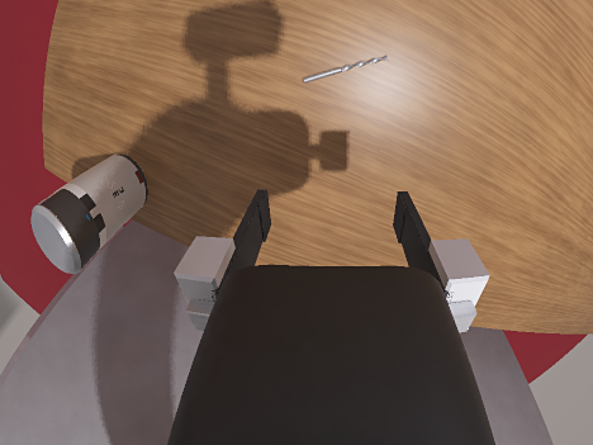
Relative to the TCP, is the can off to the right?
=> No.
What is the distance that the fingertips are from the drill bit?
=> 0.122 m.
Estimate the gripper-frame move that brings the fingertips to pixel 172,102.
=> Left: 0.144 m; up: 0.044 m; forward: 0.108 m.
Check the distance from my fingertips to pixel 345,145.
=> 0.108 m.
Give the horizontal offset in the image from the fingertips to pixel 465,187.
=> Right: 0.129 m.
